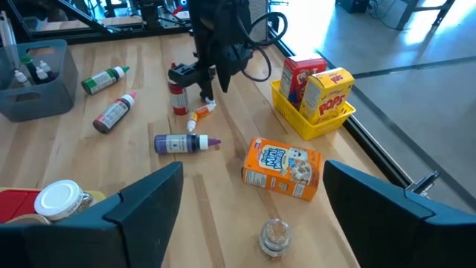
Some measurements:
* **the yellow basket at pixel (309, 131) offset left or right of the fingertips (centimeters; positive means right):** +12.9
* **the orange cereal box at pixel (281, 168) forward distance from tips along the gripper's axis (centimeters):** 24.8
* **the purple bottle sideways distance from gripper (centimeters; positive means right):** -12.5
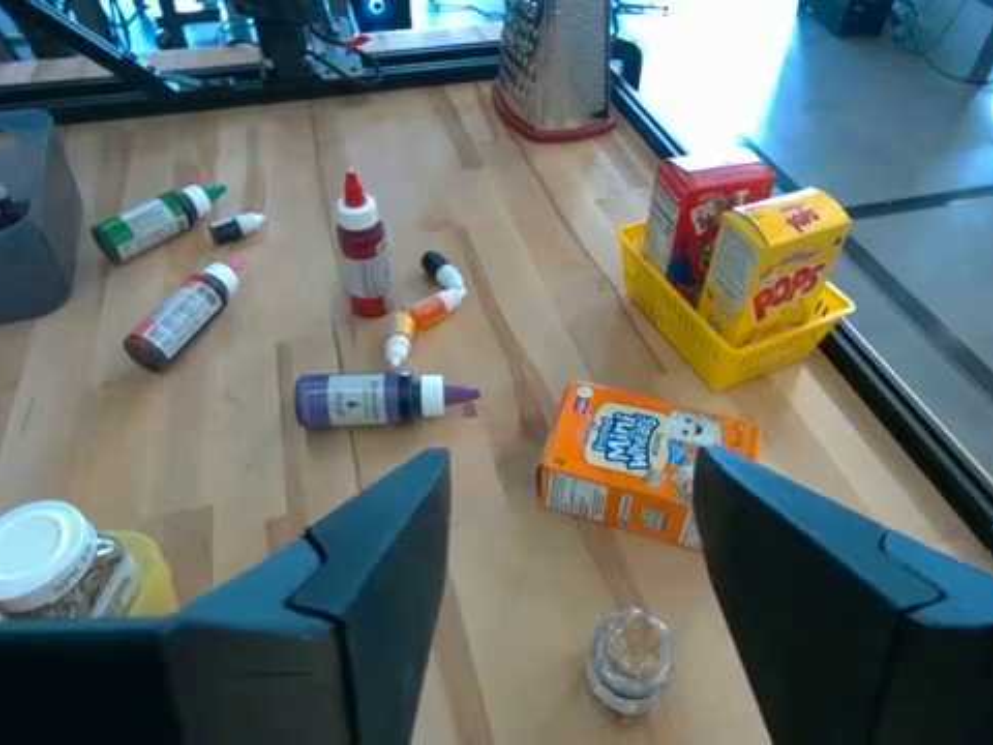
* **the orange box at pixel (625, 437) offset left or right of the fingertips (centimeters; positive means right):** +5.1
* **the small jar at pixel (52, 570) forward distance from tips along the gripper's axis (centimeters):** 12.6
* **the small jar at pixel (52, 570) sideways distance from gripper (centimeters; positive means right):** -20.0
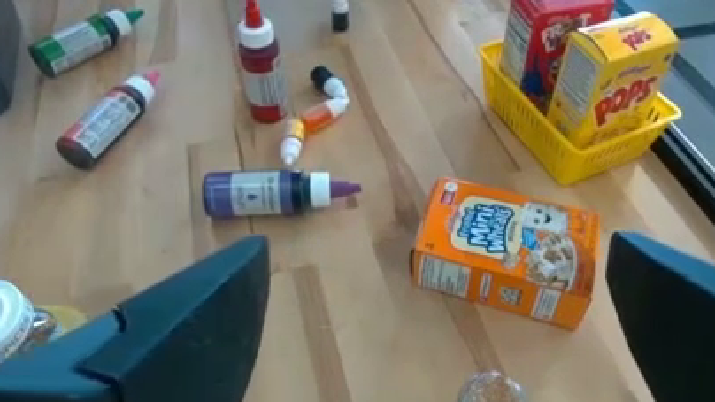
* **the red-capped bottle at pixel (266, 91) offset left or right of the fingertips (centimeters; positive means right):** -12.7
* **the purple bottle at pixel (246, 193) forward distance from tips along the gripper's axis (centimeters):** 30.3
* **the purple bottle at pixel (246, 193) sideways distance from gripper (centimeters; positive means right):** -12.5
